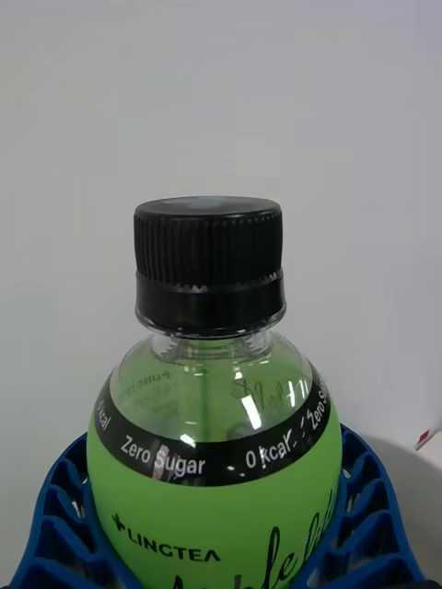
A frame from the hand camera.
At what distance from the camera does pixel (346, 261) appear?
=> 0.396 metres
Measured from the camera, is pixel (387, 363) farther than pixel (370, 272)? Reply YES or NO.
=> YES
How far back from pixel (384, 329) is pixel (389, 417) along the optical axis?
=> 0.075 metres
